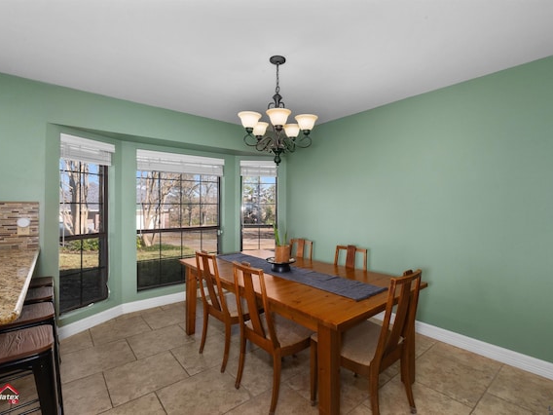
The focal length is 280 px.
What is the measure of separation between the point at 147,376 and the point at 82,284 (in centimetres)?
157

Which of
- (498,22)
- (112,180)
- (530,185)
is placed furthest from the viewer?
(112,180)

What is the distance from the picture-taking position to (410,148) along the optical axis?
118 inches

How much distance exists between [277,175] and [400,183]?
6.49 feet

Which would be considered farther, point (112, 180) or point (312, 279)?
point (112, 180)

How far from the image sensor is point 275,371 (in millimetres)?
1804

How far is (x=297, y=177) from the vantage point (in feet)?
14.2

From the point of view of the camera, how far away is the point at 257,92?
286 cm

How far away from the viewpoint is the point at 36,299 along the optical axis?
205cm

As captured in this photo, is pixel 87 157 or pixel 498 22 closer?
pixel 498 22

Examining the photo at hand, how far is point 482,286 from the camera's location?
2.50 meters

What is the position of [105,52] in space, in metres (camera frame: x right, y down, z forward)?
(-1.29, -1.18, 2.15)

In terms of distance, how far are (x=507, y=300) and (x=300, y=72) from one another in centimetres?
265

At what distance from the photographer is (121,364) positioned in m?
2.36

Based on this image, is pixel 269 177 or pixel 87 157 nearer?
pixel 87 157

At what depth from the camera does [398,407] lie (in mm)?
1839

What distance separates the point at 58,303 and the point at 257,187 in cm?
280

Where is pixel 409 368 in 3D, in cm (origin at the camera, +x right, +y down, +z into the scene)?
(95, 114, 197)

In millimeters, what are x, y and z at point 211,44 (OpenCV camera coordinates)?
(-466, -1182, 2040)

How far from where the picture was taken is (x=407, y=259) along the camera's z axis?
9.91 feet

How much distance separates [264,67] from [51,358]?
7.74 ft

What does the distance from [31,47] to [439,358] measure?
4.09 meters

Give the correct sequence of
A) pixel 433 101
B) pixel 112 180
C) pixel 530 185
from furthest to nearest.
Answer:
1. pixel 112 180
2. pixel 433 101
3. pixel 530 185
